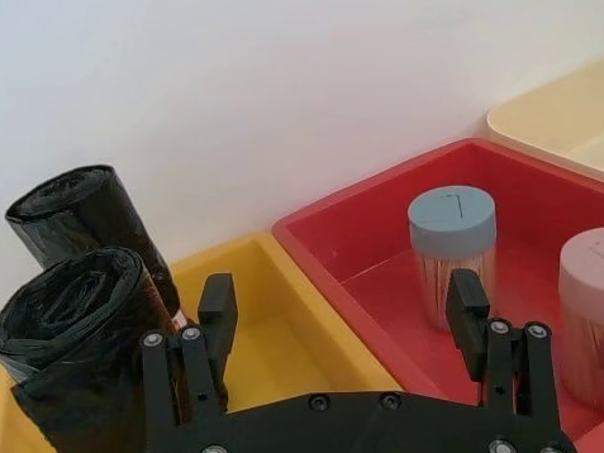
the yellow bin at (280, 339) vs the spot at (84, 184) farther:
the yellow bin at (280, 339)
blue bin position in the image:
can't see any blue bin
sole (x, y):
not visible
